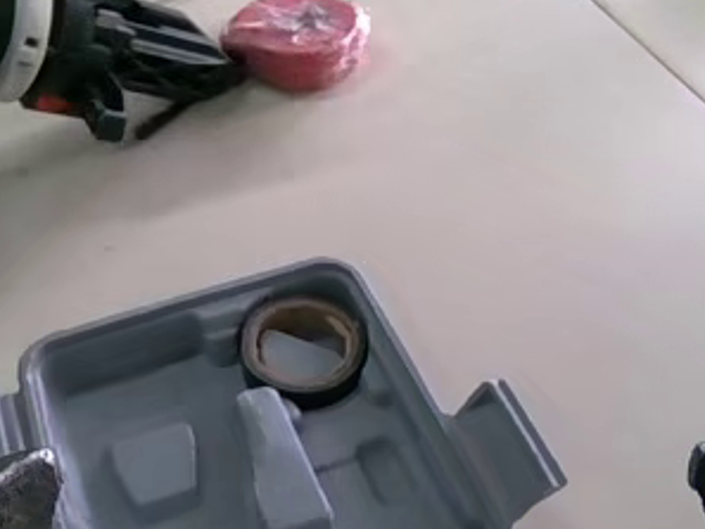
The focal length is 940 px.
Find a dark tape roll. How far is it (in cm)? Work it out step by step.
Location: (312, 321)
Edge pixels: (240, 352), (366, 352)
Span in pixels = 366 - 240 = 126 px
True span ~ 4.1 cm
Depth = focal length * true span / span in pixels = 940 * 4.1 / 126 = 30.6 cm
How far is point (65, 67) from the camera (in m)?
0.360
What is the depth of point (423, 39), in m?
0.442
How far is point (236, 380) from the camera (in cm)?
31.2
